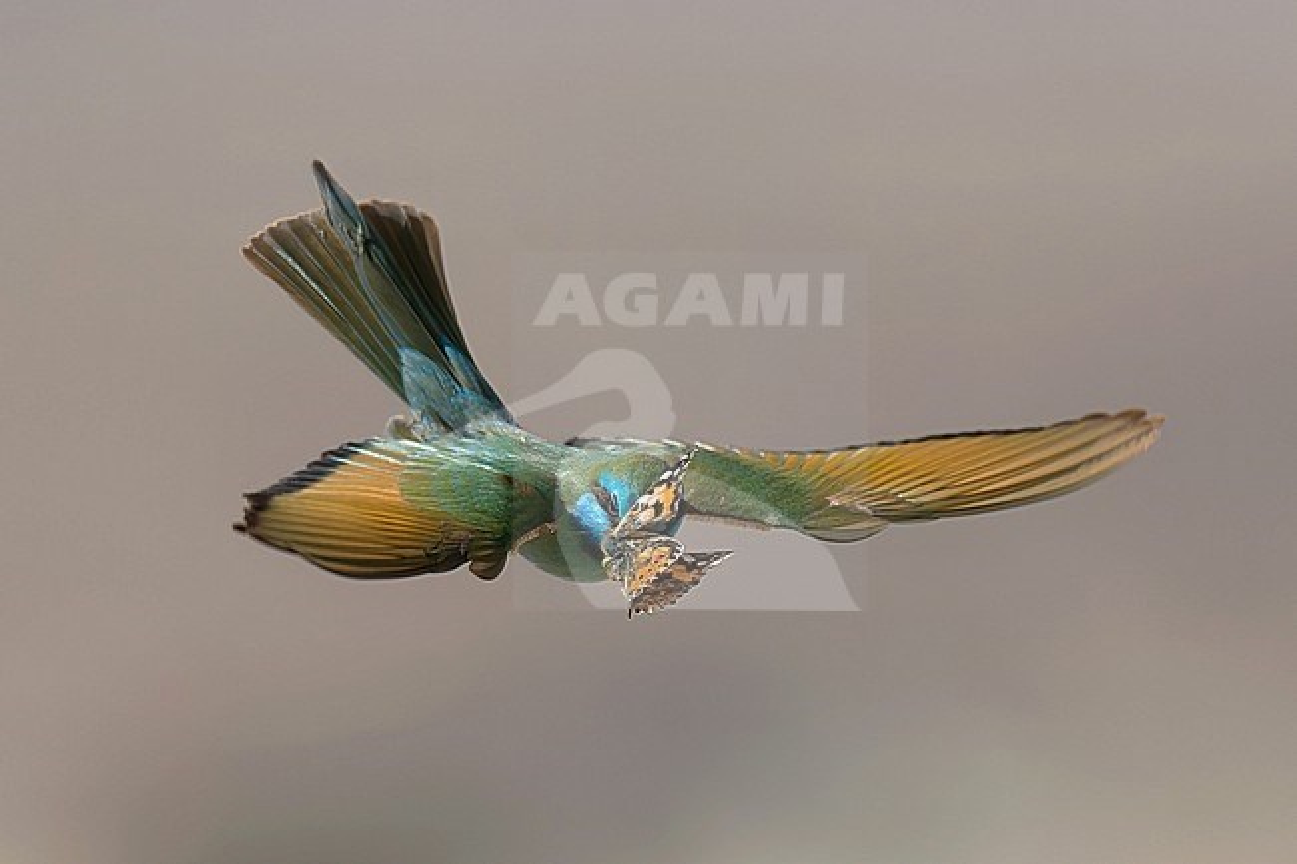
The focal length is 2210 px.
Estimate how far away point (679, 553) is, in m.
0.788
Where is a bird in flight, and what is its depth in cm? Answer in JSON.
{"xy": [579, 481], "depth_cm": 82.8}
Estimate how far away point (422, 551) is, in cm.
81.1
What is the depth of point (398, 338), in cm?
90.1
